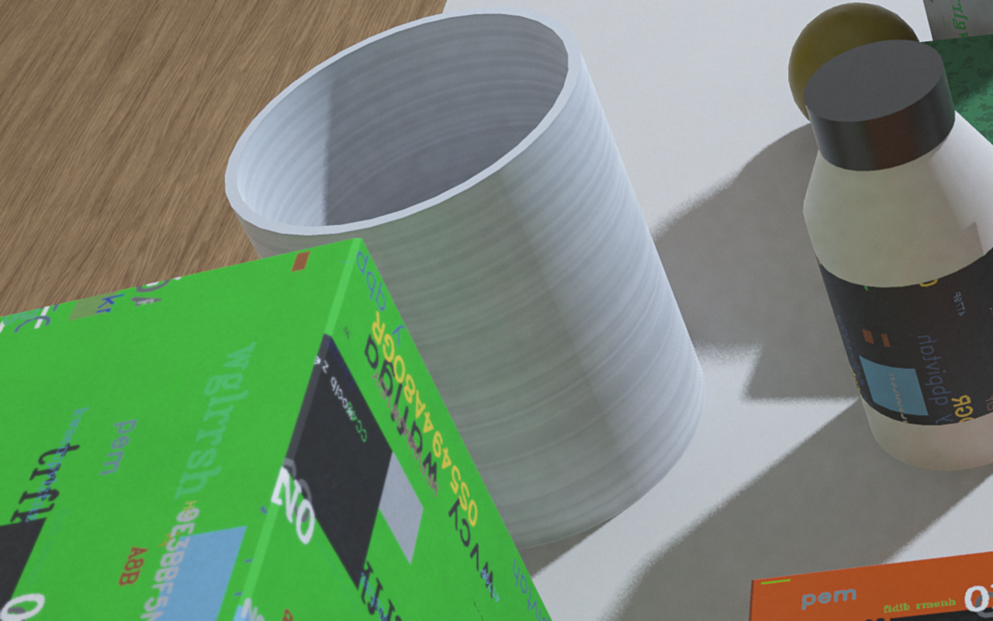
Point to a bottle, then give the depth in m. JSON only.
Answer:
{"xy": [906, 249], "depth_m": 0.386}

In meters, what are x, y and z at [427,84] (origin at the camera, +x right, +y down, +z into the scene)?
(-0.018, -0.059, 0.475)

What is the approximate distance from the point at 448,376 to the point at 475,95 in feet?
0.296

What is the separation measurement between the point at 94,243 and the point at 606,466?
1902 mm

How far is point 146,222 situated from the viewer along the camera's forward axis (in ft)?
7.420

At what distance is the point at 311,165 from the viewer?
47.0 centimetres

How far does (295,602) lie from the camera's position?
8.36 inches

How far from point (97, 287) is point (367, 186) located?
1.751m

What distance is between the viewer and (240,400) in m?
0.231

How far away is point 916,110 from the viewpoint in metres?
0.375

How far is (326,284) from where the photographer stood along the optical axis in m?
0.245

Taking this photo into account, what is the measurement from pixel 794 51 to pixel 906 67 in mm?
147

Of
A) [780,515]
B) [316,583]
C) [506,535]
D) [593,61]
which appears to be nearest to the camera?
[316,583]

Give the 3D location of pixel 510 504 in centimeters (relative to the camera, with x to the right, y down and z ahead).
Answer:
(0.3, 4.8, 44.6)

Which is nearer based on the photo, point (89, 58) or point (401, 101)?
point (401, 101)

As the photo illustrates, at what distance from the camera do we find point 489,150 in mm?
487

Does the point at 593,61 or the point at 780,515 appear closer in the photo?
the point at 780,515

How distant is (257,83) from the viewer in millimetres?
2455
